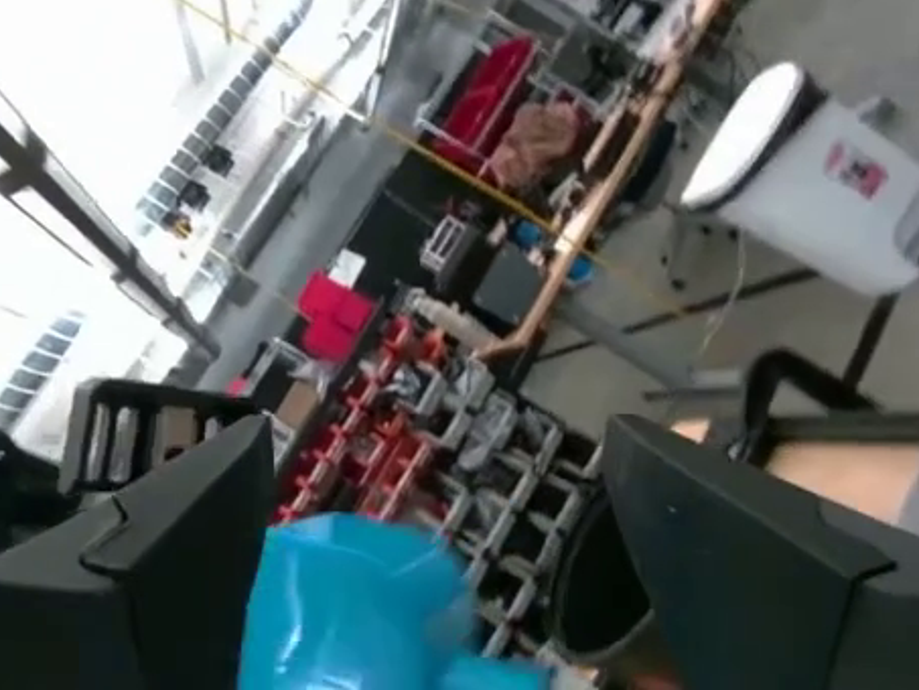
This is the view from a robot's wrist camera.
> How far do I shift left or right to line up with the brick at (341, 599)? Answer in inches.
0.7 in to the left
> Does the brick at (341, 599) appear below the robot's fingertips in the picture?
yes
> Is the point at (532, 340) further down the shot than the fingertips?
no
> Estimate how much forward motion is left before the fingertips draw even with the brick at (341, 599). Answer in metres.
0.009 m
